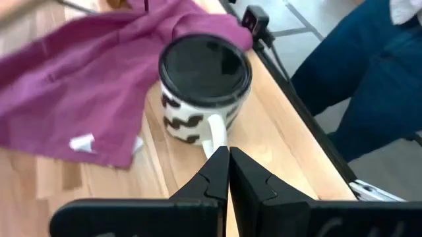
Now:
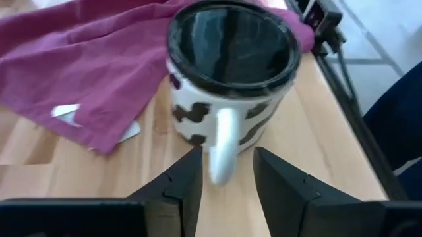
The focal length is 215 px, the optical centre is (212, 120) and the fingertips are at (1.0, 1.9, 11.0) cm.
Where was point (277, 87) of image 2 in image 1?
[242, 93]
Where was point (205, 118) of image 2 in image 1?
[199, 124]
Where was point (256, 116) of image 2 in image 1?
[231, 115]
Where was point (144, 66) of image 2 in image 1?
[129, 89]
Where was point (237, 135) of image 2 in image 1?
[224, 130]
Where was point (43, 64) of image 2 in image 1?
[37, 107]
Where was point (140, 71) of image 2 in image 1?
[128, 95]
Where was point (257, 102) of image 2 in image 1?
[231, 106]
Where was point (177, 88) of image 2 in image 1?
[175, 108]
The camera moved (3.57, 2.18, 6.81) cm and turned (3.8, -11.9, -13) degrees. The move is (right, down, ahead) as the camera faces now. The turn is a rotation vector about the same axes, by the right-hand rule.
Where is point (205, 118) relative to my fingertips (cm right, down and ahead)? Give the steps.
In image 1: (199, 124)
Lens distortion: small
Corrected for the turn = (199, 124) rotated by (-3.8, 11.9, 13) degrees = (241, 140)
Parallax in x = 241 - 205 = 36 px
Pixels from centre = 241 - 212 = 29 px
Depth = (focal length × move right - pixels from centre × move ahead) / parallax = (215 × 3.57 - 29 × 6.81) / 36 = (767.55 - 197.49) / 36 = 570.06 / 36 = 15.8 cm
Right of the camera = (x - centre x) × depth / focal length = (205 - 212) × 15.8 / 215 = -0.5 cm
Down from the camera = (y - centre y) × depth / focal length = (118 - 120) × 15.8 / 215 = -0.1 cm
From the fingertips = (right, down, depth) - fingertips = (-0.5, -0.1, 15.8) - (1.0, 1.9, 11.0) = (-1.5, -2.0, 4.8) cm
Between the fingers? no
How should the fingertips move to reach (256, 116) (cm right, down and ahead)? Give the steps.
In image 1: (231, 115)
Lens distortion: small
Corrected for the turn = (231, 115) rotated by (-3.8, 11.9, 13) degrees = (276, 139)
Parallax in y = 139 - 116 = 23 px
Pixels from centre = 139 - 120 = 19 px
Depth = (focal length × move down - pixels from centre × move ahead) / parallax = (215 × 2.18 - 19 × 6.81) / 23 = (468.7 - 129.39) / 23 = 339.31 / 23 = 14.8 cm
Right of the camera = (x - centre x) × depth / focal length = (256 - 212) × 14.8 / 215 = 3.0 cm
Down from the camera = (y - centre y) × depth / focal length = (116 - 120) × 14.8 / 215 = -0.3 cm
From the fingertips = (right, down, depth) - fingertips = (3.0, -0.3, 14.8) - (1.0, 1.9, 11.0) = (2.0, -2.2, 3.8) cm
Between the fingers? no
